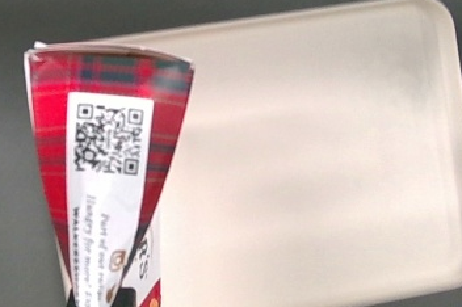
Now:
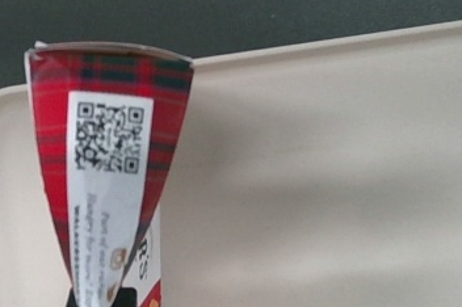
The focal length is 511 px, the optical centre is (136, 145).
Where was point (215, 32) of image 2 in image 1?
[175, 15]
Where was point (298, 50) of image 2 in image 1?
[220, 25]
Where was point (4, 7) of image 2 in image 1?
[58, 0]
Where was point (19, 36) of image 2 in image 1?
[66, 16]
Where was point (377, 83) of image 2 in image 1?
[263, 44]
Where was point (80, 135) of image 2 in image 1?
moved
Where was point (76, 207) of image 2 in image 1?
moved
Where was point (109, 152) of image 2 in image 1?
moved
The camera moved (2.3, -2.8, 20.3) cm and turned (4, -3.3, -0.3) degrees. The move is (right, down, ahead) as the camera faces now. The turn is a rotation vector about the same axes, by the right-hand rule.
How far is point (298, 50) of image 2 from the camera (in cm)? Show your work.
Match in image 1: (220, 25)
Lens distortion: small
Without the rotation = (220, 25) rotated by (-4, 3.3, 0.3) degrees = (250, 61)
Shift in x = 250 - 298 = -48 px
Pixels from centre = 250 - 136 = 114 px
Depth = (focal length * move right - pixels from centre * move ahead) / shift = (511 * 2.3 - 114 * 20.3) / (-48) = (1175.3 - 2314.2) / (-48) = -1138.9 / (-48) = 23.7 cm
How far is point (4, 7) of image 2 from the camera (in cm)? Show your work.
Match in image 1: (58, 0)
Lens distortion: small
Without the rotation = (58, 0) rotated by (-4, 3.3, 0.3) degrees = (90, 38)
Shift in x = 90 - 4 = 86 px
Pixels from centre = 90 - 136 = -46 px
Depth = (focal length * move right - pixels from centre * move ahead) / shift = (511 * 2.3 - (-46) * 20.3) / 86 = (1175.3 - (-933.8)) / 86 = 2109.1 / 86 = 24.5 cm
